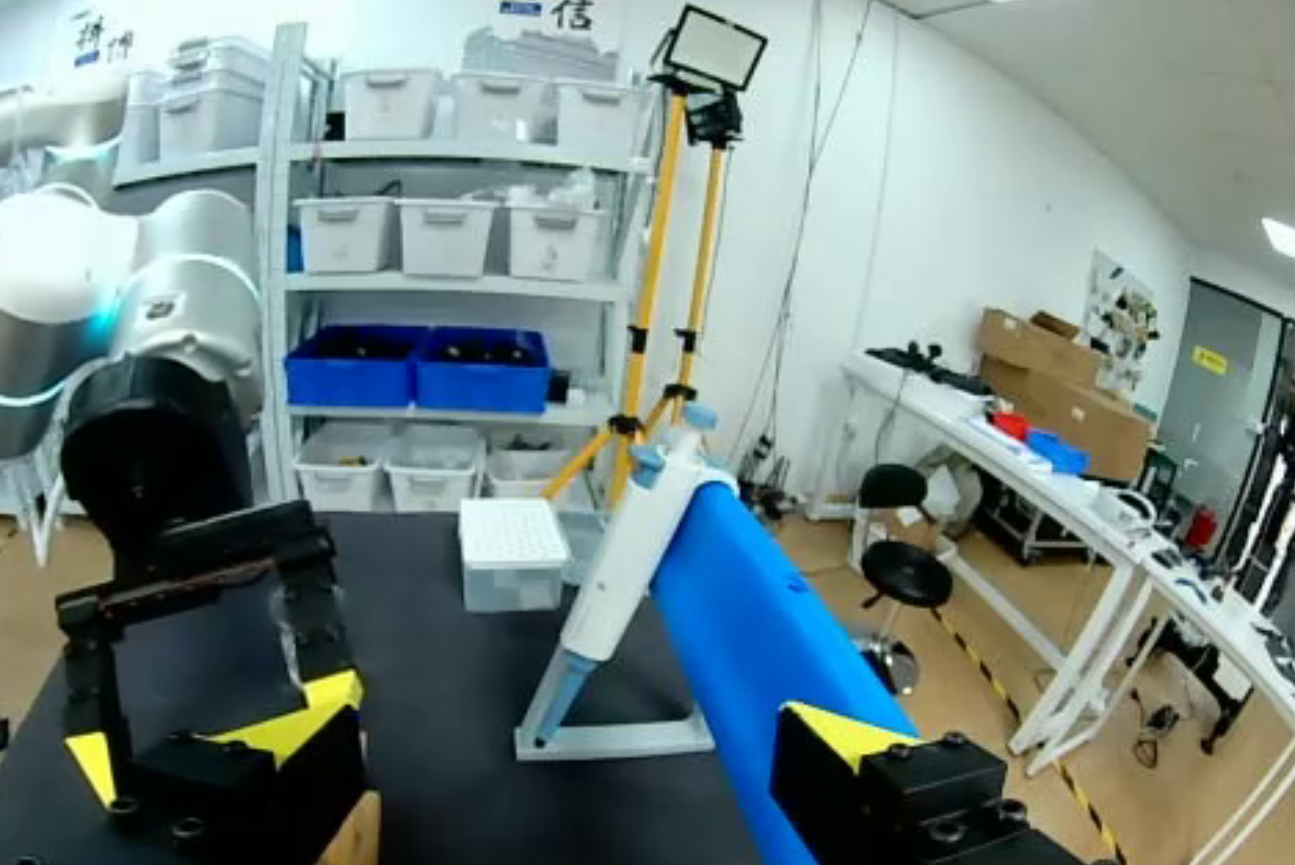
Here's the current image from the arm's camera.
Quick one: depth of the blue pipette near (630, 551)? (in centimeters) 28.6 centimeters.
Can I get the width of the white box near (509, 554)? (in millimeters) 110 millimeters.
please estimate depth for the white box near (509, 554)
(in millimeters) 580 millimeters.
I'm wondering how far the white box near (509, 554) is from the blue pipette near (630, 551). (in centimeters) 30.9 centimeters.
